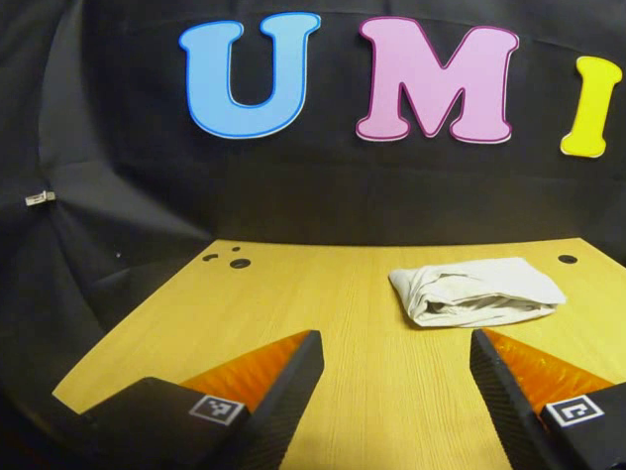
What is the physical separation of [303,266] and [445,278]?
31.6 cm

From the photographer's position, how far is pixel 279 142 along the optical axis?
663 millimetres

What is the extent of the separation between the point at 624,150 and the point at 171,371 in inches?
43.80

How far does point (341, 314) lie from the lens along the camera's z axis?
55.5 centimetres

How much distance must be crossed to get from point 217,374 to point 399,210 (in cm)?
66.2

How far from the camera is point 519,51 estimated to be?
0.443 m

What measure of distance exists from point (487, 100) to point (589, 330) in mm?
568

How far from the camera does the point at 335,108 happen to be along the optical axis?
60.0 cm

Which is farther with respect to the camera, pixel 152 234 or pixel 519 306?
pixel 152 234

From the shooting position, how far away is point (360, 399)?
1.218ft

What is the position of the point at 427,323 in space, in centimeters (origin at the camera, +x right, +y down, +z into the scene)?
(18.1, 17.4, 48.8)

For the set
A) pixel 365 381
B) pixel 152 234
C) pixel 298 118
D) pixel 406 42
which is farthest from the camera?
pixel 152 234

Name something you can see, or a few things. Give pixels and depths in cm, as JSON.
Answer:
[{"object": "wooden table", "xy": [361, 386], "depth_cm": 39.3}]

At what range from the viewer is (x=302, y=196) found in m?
0.742

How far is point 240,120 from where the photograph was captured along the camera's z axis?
2.076 ft

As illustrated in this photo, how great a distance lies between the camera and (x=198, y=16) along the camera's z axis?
515 mm

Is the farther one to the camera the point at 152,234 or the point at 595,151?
the point at 152,234

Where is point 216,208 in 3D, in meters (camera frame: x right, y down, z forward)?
(-0.258, -0.070, 0.810)
